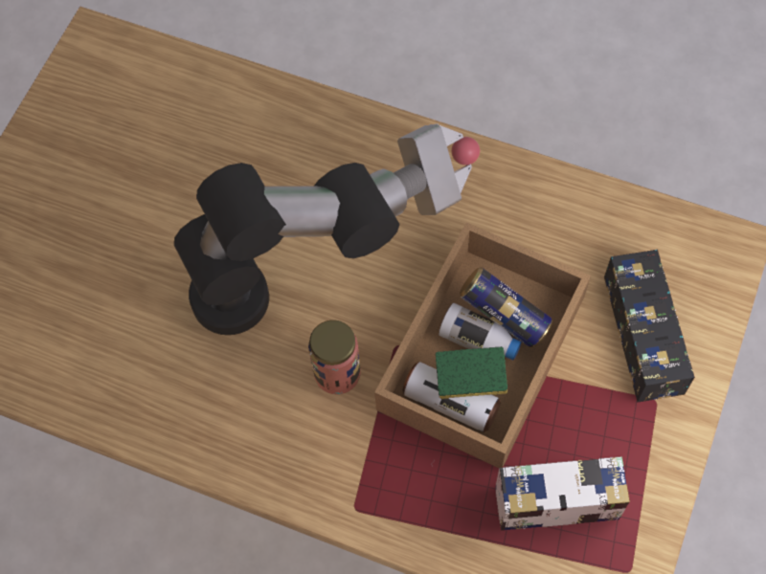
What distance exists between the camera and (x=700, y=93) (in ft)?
9.333

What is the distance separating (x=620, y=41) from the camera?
114.61 inches

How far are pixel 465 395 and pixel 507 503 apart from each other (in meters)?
0.173

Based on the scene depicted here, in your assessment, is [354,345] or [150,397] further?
[150,397]

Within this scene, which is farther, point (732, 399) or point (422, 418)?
point (732, 399)

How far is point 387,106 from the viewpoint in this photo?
6.573ft

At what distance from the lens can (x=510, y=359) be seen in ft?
5.850

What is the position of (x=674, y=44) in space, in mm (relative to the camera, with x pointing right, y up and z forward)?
(690, 575, 2904)

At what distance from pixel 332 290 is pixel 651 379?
19.38 inches

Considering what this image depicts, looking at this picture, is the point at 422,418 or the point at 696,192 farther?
the point at 696,192

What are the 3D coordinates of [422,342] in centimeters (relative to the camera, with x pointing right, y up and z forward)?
(5.9, -8.2, 182.3)

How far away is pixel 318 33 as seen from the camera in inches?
115.83

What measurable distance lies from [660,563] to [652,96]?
1.446 meters

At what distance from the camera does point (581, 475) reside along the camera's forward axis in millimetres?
1636

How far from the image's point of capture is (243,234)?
5.282 ft

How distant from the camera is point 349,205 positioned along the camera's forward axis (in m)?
1.649

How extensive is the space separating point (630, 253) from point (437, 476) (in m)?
0.464
